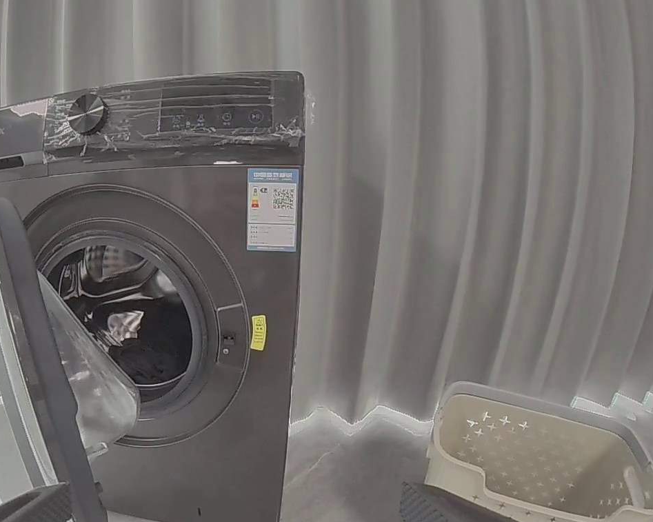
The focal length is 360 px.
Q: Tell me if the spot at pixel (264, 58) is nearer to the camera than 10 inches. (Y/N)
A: N
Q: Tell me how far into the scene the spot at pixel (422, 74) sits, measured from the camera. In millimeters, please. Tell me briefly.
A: The distance between the lens and the spot at pixel (422, 74) is 894 millimeters.
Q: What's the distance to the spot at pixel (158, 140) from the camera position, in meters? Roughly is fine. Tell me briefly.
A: The depth of the spot at pixel (158, 140) is 0.43 meters.
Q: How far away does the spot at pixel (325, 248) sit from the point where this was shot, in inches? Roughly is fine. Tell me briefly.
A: Measured from the camera, the spot at pixel (325, 248) is 38 inches away.
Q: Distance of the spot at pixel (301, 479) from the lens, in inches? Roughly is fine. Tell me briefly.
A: Seen from the camera, the spot at pixel (301, 479) lies at a depth of 31 inches.
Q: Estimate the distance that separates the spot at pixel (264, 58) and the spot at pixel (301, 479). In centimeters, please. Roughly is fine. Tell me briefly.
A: Straight-line distance, the spot at pixel (264, 58) to the spot at pixel (301, 479): 107 centimeters.
